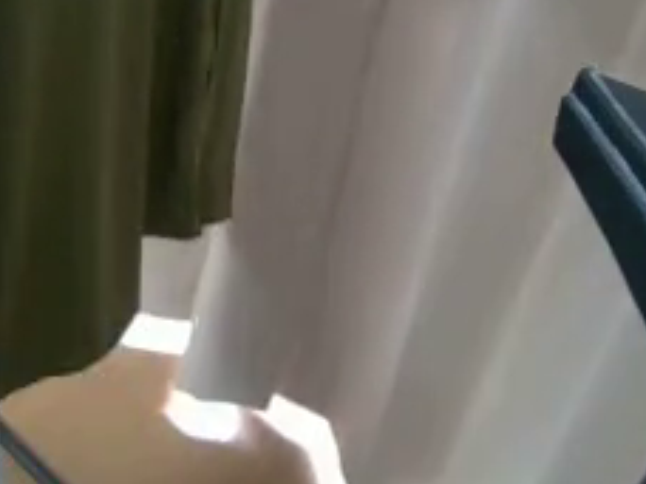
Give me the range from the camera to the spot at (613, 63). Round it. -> I'd estimate 0.74 m.
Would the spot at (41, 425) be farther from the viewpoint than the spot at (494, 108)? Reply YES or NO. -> YES
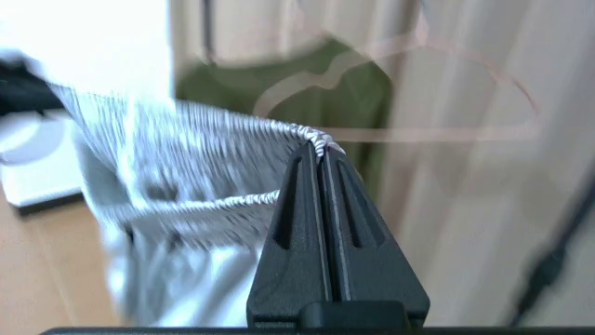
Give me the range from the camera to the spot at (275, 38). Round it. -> I'd estimate 0.85 m.
